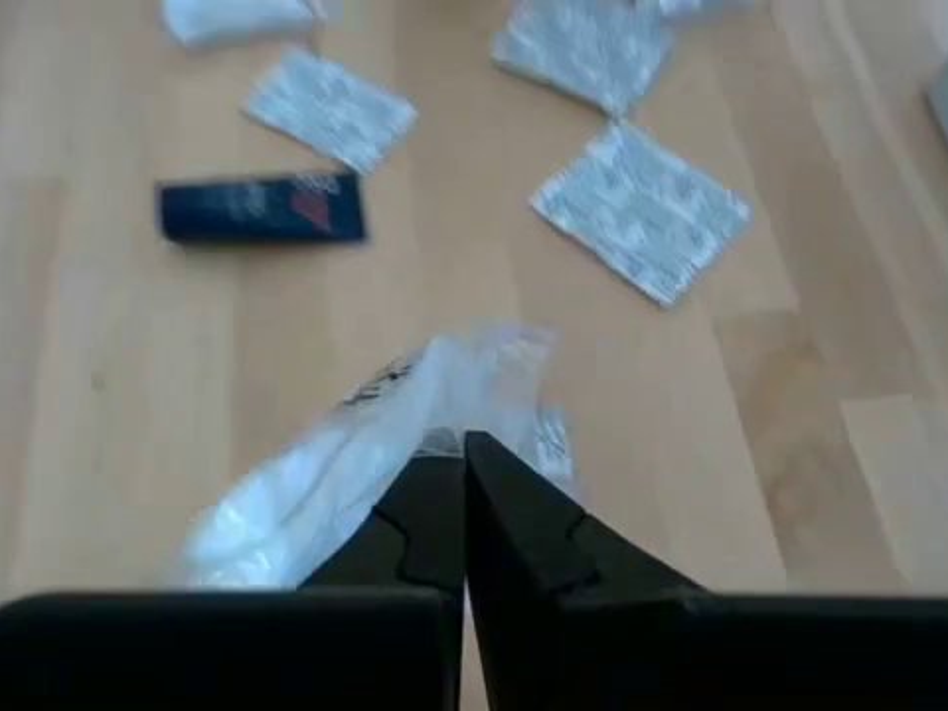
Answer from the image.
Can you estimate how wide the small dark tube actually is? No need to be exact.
3 cm
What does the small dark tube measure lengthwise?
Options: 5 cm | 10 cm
10 cm
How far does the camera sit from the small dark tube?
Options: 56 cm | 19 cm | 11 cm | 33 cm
33 cm
